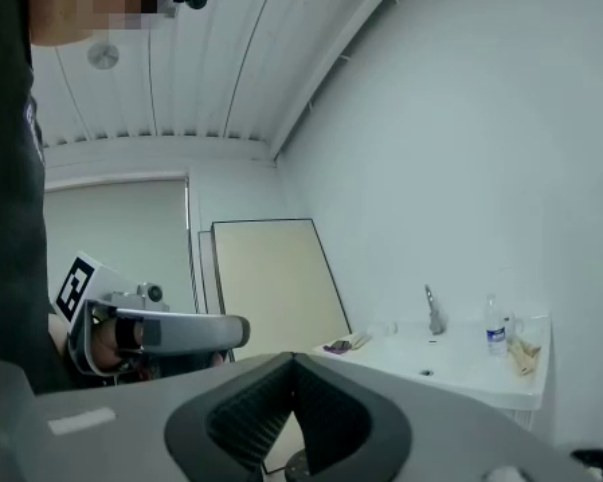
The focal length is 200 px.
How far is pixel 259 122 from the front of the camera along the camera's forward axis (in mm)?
1998

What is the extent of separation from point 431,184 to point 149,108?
2.259 metres

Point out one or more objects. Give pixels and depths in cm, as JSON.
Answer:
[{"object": "sink", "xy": [464, 359], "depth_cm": 65.0}]

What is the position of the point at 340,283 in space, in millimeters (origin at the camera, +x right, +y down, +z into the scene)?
(319, 350, 1615)

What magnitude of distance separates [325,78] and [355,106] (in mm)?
573

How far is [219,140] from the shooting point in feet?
6.720

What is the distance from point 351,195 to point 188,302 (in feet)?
5.280

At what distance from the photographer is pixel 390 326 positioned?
108.2 centimetres

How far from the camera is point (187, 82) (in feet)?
4.353

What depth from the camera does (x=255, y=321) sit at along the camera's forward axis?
1.304 metres

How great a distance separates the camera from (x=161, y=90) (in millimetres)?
1299

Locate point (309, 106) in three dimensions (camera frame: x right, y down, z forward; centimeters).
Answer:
(7.8, -131.6, 180.2)

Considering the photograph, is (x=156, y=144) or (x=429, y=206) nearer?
(x=429, y=206)

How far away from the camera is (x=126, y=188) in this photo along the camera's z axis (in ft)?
5.443

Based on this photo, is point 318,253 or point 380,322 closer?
point 380,322

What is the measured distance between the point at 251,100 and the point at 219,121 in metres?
0.407

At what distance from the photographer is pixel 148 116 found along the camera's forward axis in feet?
4.808

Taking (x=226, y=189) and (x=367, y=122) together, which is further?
(x=226, y=189)
